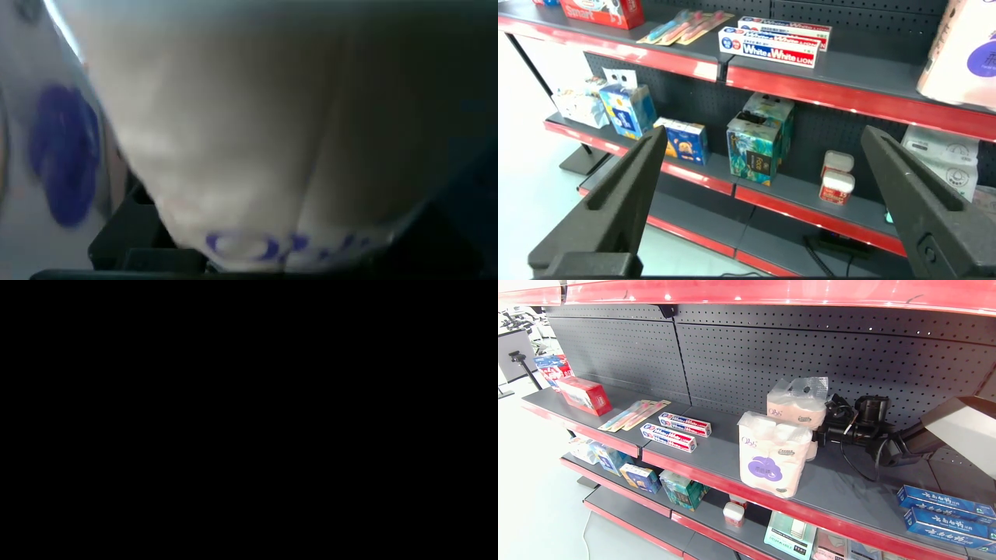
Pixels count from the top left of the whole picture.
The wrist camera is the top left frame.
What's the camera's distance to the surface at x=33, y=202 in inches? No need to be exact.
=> 8
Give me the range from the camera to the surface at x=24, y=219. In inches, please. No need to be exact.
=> 8
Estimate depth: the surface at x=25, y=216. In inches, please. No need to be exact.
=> 8
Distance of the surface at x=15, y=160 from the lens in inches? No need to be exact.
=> 8
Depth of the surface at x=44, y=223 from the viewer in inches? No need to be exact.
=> 8
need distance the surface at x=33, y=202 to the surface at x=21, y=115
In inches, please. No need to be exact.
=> 3
